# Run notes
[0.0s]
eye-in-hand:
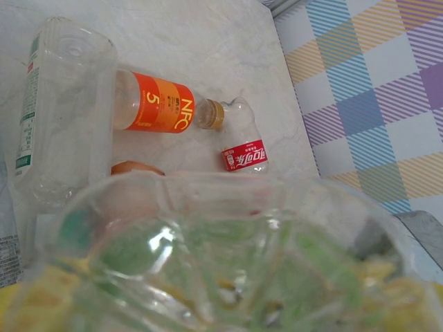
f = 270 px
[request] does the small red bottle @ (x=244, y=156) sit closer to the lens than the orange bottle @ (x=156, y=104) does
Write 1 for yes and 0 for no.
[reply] 0
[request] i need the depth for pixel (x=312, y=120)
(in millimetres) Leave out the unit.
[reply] 718
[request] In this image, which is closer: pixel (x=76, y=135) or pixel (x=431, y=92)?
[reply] pixel (x=76, y=135)
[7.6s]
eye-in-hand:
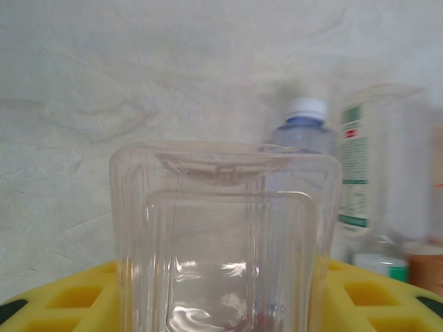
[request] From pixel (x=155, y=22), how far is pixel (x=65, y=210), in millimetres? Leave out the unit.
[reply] 193
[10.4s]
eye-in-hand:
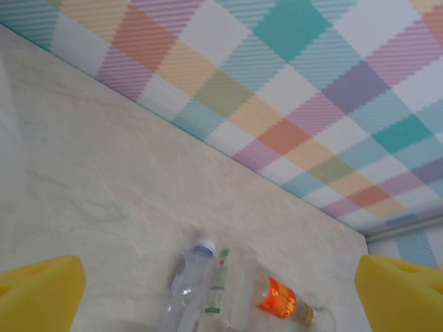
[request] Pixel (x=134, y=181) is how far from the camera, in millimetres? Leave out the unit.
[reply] 475
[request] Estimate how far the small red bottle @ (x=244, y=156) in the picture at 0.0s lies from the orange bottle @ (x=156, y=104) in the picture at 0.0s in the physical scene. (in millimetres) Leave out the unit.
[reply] 150
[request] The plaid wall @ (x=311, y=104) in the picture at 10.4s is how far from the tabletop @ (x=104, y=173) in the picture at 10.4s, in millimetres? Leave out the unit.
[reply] 408
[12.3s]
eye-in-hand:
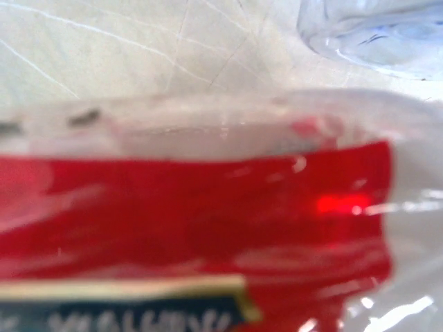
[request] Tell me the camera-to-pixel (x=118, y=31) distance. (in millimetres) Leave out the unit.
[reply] 74
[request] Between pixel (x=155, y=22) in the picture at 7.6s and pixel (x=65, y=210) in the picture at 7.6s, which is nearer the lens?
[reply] pixel (x=65, y=210) in the picture at 7.6s
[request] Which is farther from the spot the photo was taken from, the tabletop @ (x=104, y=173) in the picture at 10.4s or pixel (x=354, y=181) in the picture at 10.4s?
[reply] pixel (x=354, y=181) in the picture at 10.4s
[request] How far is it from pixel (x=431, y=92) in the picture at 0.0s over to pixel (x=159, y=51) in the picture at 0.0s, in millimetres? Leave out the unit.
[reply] 556
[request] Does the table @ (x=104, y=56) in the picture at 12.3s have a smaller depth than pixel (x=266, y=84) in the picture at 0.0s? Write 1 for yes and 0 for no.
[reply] 1
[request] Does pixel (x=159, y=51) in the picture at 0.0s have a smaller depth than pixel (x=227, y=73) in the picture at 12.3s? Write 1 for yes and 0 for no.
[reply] 0
